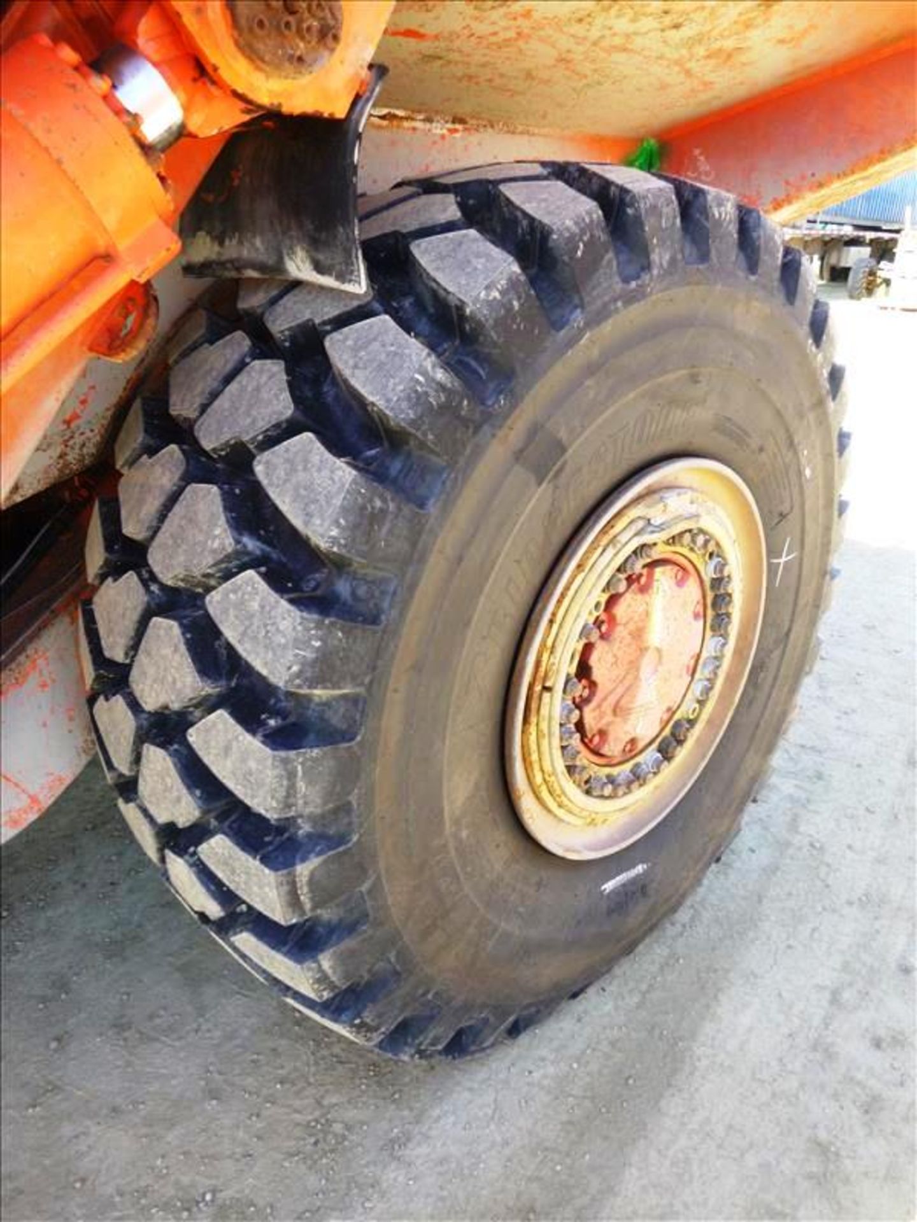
Input: Judging from the image, how far is the point at (74, 697) from the wheel rim at (633, 657)?
Output: About 3.3 ft.
Input: Work out how far the tire tread block at (291, 638) is from the camera's viewpoint.
Output: About 7.6 ft.
Input: I want to know how far the large off-road tire at (426, 580) is from the camera.
Output: About 7.9 ft.
Input: How far are the large off-road tire at (426, 580) and the tire tread block at (291, 638) from each other?
Output: About 0.8 ft.
Input: What depth would a depth sensor at the camera report for the wheel rim at (633, 657)?
Output: About 9.7 ft.
Input: The point at (74, 697) closer than the point at (781, 103)? (Y/N)
Output: Y.
Input: Distance of the point at (494, 956) from camera < 4.1 ft? (Y/N)
Output: N.
Input: Need depth of the point at (526, 899) from the camera.
Output: About 9.6 ft.
